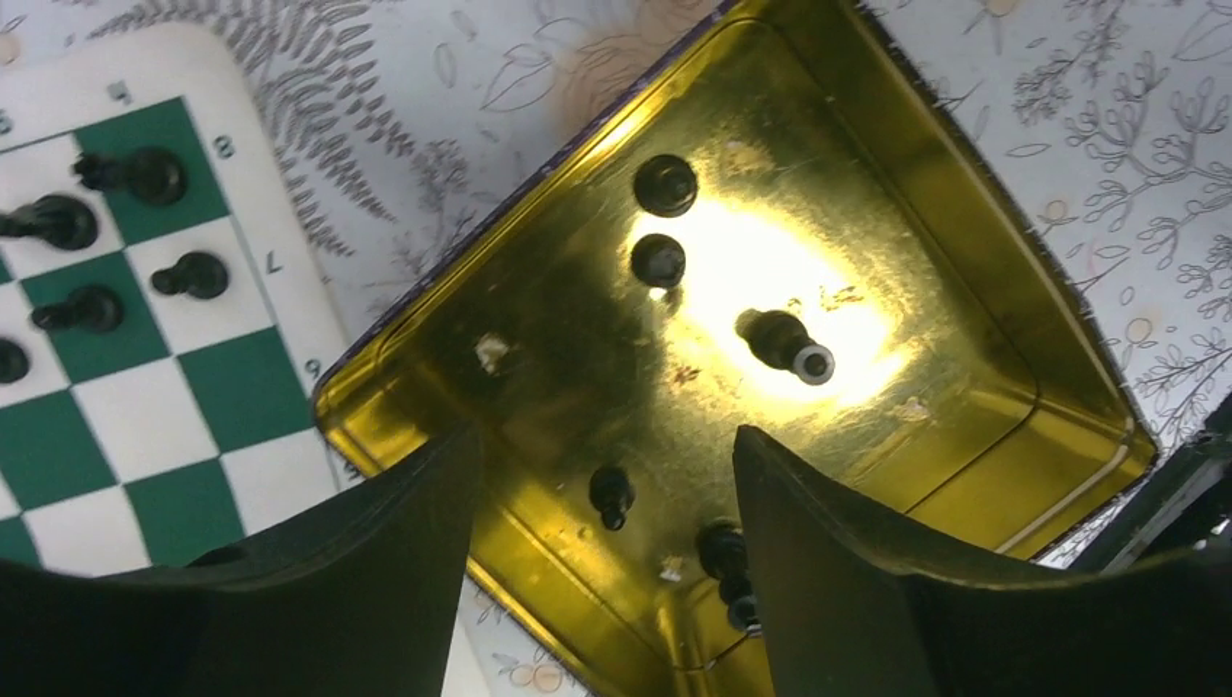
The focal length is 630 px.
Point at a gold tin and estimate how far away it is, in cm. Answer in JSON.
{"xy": [853, 224], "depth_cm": 20.2}
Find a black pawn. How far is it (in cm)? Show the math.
Pixel: (198, 279)
Edge pixels: (153, 275), (227, 275)
Span in the image = 227 - 153 = 74 px
Physical span: about 2.1 cm
Distance from the camera = focal length * physical span / span in the image = 630 * 2.1 / 74 = 17.9 cm
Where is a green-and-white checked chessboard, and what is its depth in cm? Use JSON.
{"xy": [164, 453], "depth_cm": 21.4}
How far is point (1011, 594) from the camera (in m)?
0.05
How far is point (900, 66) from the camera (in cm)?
14.6
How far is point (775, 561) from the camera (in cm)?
11.1
